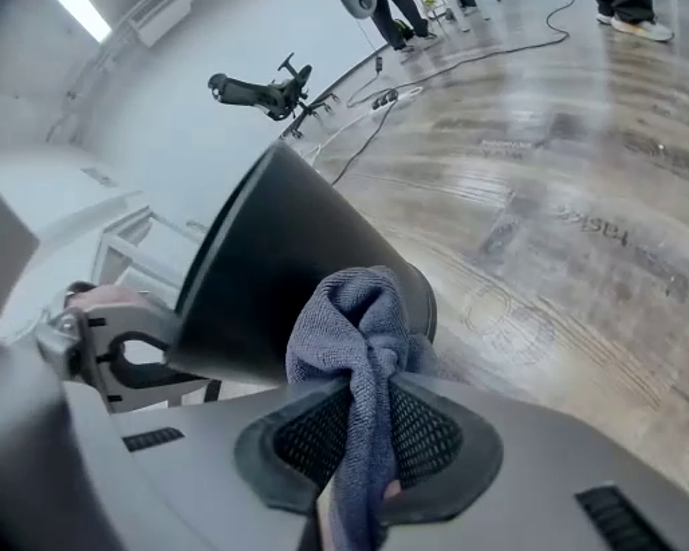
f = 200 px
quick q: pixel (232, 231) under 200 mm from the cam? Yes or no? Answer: yes
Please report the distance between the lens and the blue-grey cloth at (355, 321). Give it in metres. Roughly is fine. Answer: roughly 0.11 m
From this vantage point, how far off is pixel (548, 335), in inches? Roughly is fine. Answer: roughly 6 in
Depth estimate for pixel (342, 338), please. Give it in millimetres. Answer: roughly 103 mm
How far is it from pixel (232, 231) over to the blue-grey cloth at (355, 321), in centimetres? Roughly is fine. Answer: roughly 8 cm
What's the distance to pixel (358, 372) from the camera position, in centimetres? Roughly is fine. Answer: roughly 9 cm
